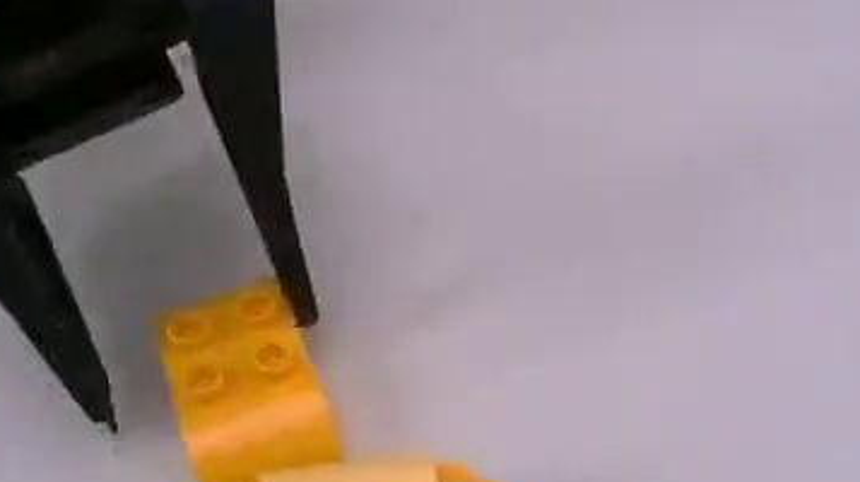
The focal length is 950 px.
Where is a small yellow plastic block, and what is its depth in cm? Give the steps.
Position in the image: (251, 401)
Endpoints: (179, 420), (313, 374)
Apparent size = √((313 − 179)² + (420 − 374)²) = 142 px
Actual size ≈ 3.1 cm
Distance = focal length × actual size ÷ apparent size = 950 × 3.1 ÷ 142 = 20.7 cm
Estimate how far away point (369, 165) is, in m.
0.288
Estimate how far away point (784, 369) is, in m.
0.216
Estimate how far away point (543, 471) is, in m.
0.207
